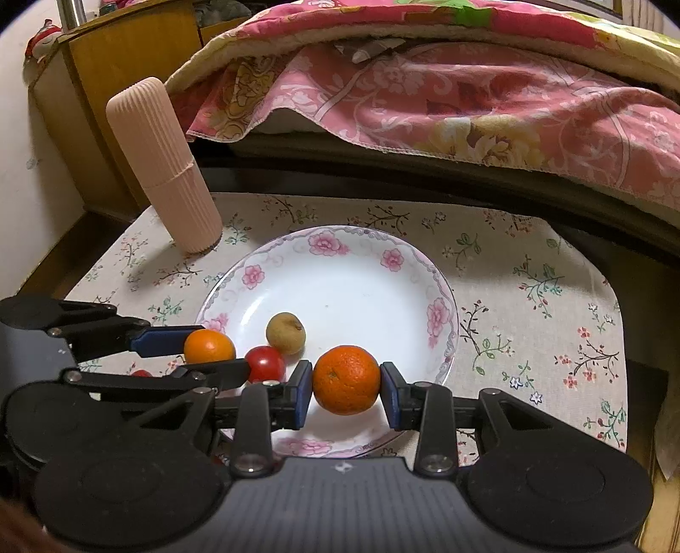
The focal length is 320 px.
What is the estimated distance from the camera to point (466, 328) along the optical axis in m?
0.216

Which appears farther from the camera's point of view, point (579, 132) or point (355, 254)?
point (355, 254)

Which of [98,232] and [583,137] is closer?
[583,137]

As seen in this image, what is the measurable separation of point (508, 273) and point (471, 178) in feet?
0.275

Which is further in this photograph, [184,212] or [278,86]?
[184,212]

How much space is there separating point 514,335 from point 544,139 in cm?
14.3

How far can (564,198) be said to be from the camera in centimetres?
20.2

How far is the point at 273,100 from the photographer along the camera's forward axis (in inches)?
8.26

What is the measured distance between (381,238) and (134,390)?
197 millimetres

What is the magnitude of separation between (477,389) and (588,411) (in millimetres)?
86

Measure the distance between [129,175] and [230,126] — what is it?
501 millimetres

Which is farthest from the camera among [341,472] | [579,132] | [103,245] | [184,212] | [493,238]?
[103,245]

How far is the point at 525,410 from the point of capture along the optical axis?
0.237 ft

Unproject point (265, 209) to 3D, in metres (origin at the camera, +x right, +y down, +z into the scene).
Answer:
(-0.085, -0.094, 0.331)

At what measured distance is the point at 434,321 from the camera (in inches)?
7.83

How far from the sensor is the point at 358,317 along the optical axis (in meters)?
0.229

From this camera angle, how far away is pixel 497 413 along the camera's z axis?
73 millimetres

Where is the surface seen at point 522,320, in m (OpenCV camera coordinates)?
(0.134, 0.018, 0.210)

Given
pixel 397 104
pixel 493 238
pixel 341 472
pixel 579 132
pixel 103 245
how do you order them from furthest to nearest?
pixel 103 245
pixel 493 238
pixel 397 104
pixel 579 132
pixel 341 472

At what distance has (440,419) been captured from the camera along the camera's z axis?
7.4 centimetres

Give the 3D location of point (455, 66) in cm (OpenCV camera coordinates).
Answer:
(8.1, -16.4, 17.3)

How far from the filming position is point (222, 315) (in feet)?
0.751

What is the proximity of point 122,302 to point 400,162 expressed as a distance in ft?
1.038
